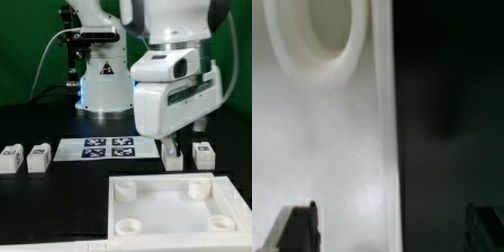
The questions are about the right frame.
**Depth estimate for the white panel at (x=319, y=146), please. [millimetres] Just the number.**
99

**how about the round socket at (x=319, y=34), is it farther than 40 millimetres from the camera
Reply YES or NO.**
YES

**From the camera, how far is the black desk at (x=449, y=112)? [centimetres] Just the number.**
9.5

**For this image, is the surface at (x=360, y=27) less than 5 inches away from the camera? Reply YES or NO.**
YES

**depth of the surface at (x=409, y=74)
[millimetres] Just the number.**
90

